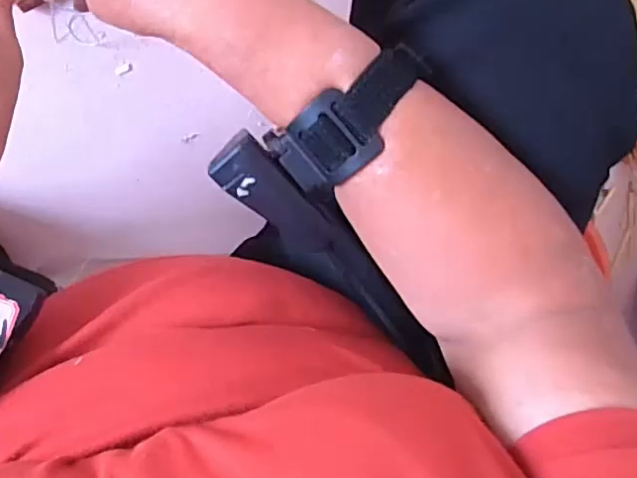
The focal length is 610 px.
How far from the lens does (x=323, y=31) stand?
0.865 feet

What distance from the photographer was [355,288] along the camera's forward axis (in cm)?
34.5

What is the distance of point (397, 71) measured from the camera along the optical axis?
27.6 centimetres

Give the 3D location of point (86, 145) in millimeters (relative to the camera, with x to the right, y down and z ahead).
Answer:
(-256, -108, 646)

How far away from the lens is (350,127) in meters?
0.27

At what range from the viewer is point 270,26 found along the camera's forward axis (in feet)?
0.84

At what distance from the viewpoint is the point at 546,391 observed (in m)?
0.23

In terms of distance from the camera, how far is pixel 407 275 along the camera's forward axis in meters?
0.30

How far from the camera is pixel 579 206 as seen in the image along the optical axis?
341mm

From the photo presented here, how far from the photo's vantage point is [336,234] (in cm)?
31.2
